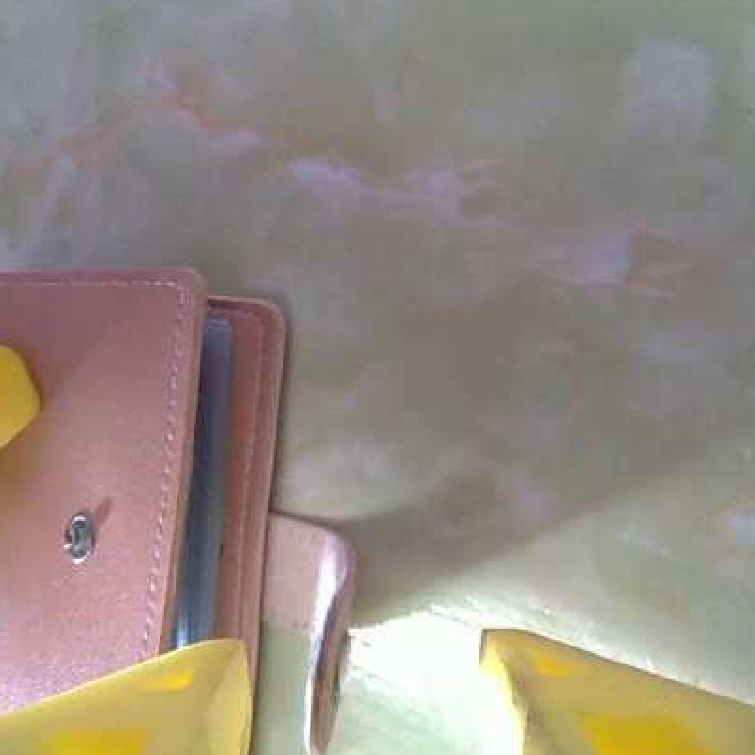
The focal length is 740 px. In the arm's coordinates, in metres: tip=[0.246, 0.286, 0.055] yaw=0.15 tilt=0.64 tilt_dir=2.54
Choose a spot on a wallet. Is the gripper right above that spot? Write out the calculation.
Wallet: pixel (127, 540)
Where the gripper would land: (470, 585)
Offset right in the picture ≈ -0.062 m
Offset up in the picture ≈ 0.006 m
Picture right, in the arm's axes = (cos(yaw), sin(yaw)) = (cos(0.15), sin(0.15)) = (0.989, 0.149)
Picture up, in the arm's axes = (-sin(yaw), cos(yaw)) = (-0.149, 0.989)
Move = offset right × picture right + offset up × picture up = -0.062 × (0.989, 0.149) + 0.006 × (-0.149, 0.989) = (-0.062, -0.003) m
Target = tip + move = (0.246, 0.286) + (-0.062, -0.003) = (0.184, 0.283) m
Distance to move = √((-0.062)² + (-0.003)²) = 0.062 m
Lined up (within 0.02 m)? 0.062 ≥ 0.02, so no
